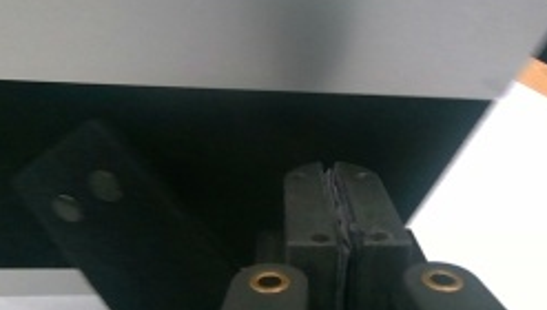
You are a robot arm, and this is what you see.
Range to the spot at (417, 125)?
~5.0in
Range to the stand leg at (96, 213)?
~4.2in
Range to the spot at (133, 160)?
~4.7in
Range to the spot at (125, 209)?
~4.0in
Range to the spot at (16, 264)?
~7.0in
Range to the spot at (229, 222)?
~6.3in
